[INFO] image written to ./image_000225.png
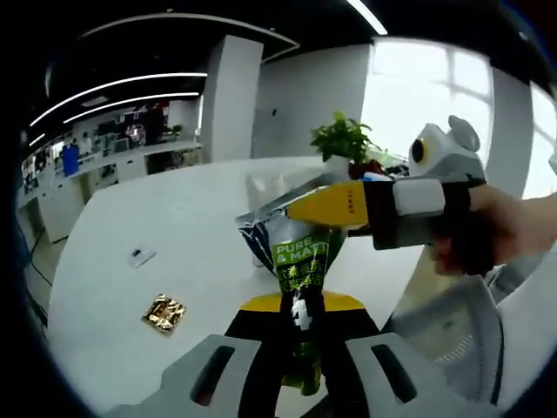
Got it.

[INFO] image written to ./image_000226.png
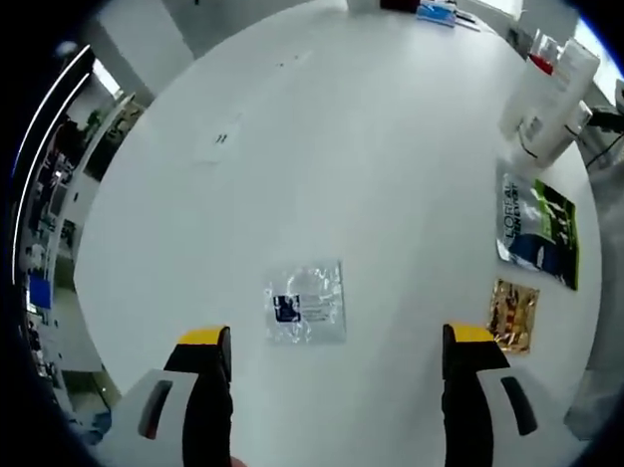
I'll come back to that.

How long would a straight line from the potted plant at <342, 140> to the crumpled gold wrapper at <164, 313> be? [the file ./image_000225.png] 1035mm
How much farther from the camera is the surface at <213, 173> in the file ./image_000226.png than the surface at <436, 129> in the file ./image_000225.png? 115mm
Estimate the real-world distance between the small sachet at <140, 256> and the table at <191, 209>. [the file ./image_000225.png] 240mm
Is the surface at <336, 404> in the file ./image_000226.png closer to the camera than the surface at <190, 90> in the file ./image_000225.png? Yes
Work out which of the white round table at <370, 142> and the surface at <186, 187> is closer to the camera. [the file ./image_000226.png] The white round table at <370, 142>
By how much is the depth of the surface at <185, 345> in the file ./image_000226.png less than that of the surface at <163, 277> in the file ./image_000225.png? 186mm
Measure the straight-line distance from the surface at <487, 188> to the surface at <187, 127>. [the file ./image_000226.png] 447mm
